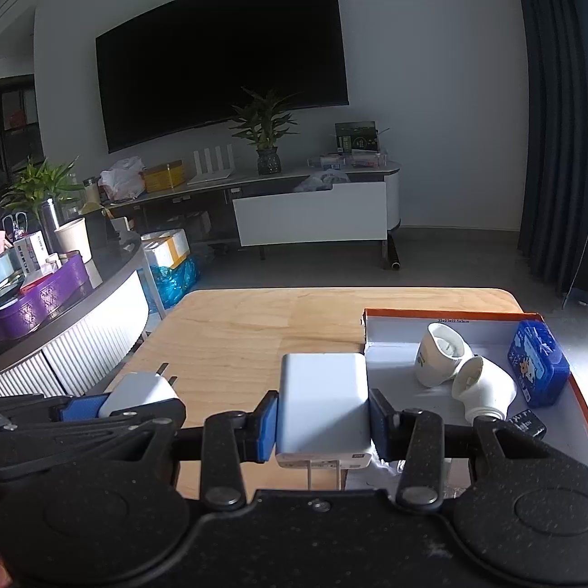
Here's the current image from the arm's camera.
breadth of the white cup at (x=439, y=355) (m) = 0.062
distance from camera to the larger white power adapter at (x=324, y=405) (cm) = 12.0
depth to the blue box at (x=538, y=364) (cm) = 27.8
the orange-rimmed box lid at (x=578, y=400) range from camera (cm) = 23.8
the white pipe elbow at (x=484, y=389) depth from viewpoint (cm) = 26.5
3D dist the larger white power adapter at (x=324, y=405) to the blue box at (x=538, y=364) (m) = 0.263
